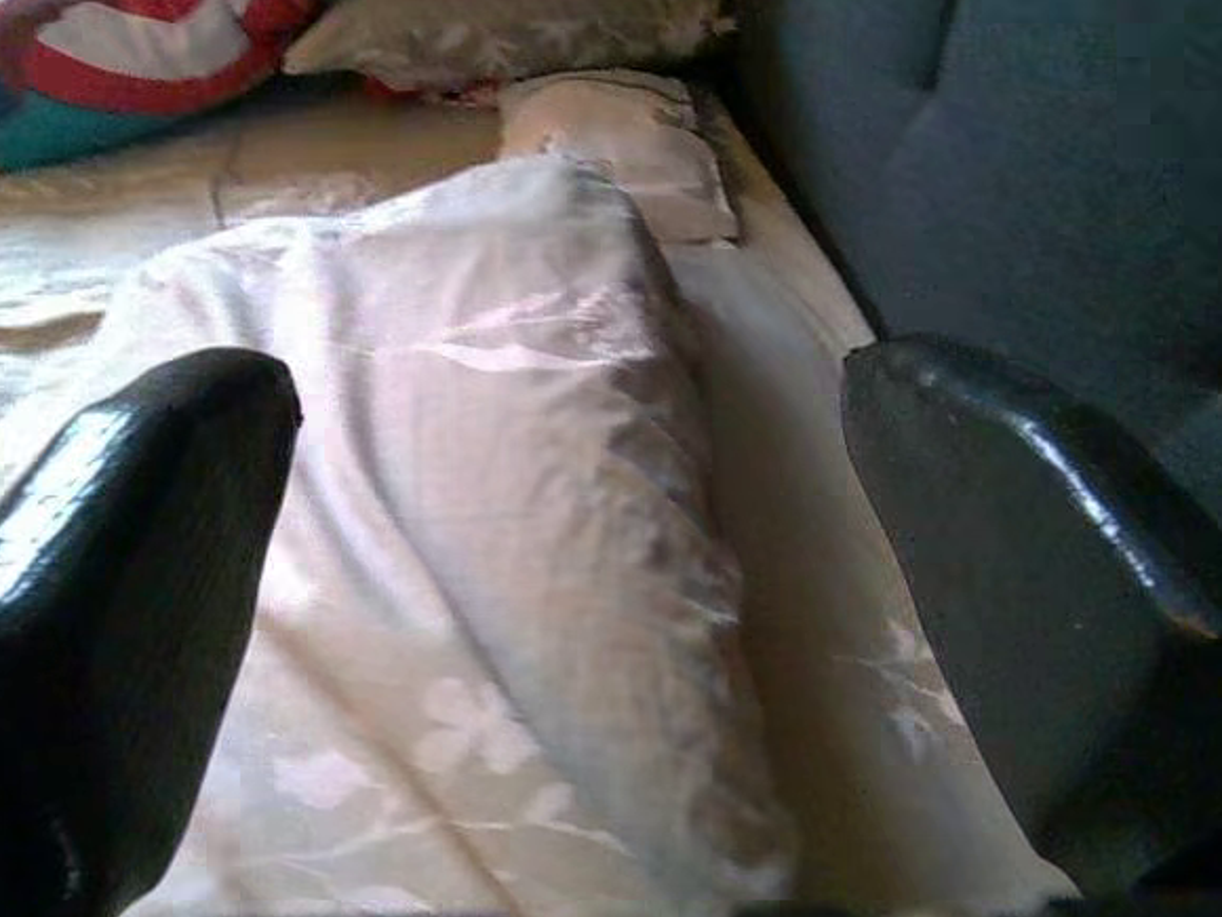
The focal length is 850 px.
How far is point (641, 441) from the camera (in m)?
0.38
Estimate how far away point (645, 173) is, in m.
0.71
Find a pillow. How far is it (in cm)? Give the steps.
Pixel: (439, 24)
Edges: (317, 24), (717, 24)
Size in the image = 717 − 317 = 400 px
Physical size ≈ 38.7 cm
Depth = focal length × physical size ÷ size in the image = 850 × 38.7 ÷ 400 = 82.2 cm
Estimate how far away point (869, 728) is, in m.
0.40
